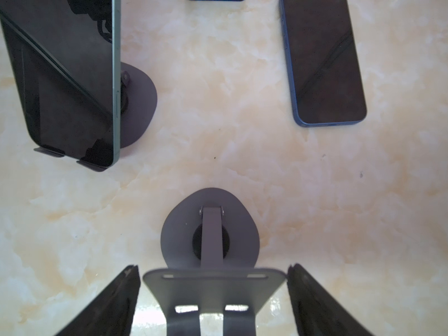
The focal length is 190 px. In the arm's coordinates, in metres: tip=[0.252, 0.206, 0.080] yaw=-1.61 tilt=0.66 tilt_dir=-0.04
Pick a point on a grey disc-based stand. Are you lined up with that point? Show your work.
Grey disc-based stand: at (216, 284)
Going straight down, the gripper lands at: (210, 276)
Gap right in the picture ≈ 0.002 m
Gap up in the picture ≈ 0.001 m
Picture right, in the arm's axes = (cos(yaw), sin(yaw)) = (cos(-1.61), sin(-1.61)) = (-0.039, -0.999)
Picture up, in the arm's axes = (-sin(yaw), cos(yaw)) = (0.999, -0.039)
Move = gap right × picture right + gap up × picture up = 0.002 × (-0.039, -0.999) + 0.001 × (0.999, -0.039) = (0.001, -0.002) m
Target = tip + move = (0.252, 0.206) + (0.001, -0.002) = (0.253, 0.204) m
Distance to move = √(0.001² + (-0.002)²) = 0.002 m
Lined up (within 0.02 m)? 0.002 < 0.02, so yes
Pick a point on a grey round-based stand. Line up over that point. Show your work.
Grey round-based stand: at (136, 118)
Going straight down, the gripper lands at: (210, 276)
Gap right in the picture ≈ -0.071 m
Gap up in the picture ≈ 0.111 m
Picture right, in the arm's axes = (cos(yaw), sin(yaw)) = (cos(-1.61), sin(-1.61)) = (-0.039, -0.999)
Picture up, in the arm's axes = (-sin(yaw), cos(yaw)) = (0.999, -0.039)
Move = gap right × picture right + gap up × picture up = -0.071 × (-0.039, -0.999) + 0.111 × (0.999, -0.039) = (0.114, 0.067) m
Target = tip + move = (0.252, 0.206) + (0.114, 0.067) = (0.366, 0.273) m
Distance to move = √(0.114² + 0.067²) = 0.132 m
Lined up to begin with (within 0.02 m)? 0.132 ≥ 0.02, so no
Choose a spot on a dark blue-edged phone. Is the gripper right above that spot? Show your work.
Dark blue-edged phone: at (323, 67)
Going straight down, the gripper lands at: (210, 276)
Gap right in the picture ≈ 0.114 m
Gap up in the picture ≈ 0.163 m
Picture right, in the arm's axes = (cos(yaw), sin(yaw)) = (cos(-1.61), sin(-1.61)) = (-0.039, -0.999)
Picture up, in the arm's axes = (-sin(yaw), cos(yaw)) = (0.999, -0.039)
Move = gap right × picture right + gap up × picture up = 0.114 × (-0.039, -0.999) + 0.163 × (0.999, -0.039) = (0.158, -0.120) m
Target = tip + move = (0.252, 0.206) + (0.158, -0.120) = (0.410, 0.086) m
Distance to move = √(0.158² + (-0.120)²) = 0.198 m
Lined up (within 0.02 m)? 0.198 ≥ 0.02, so no
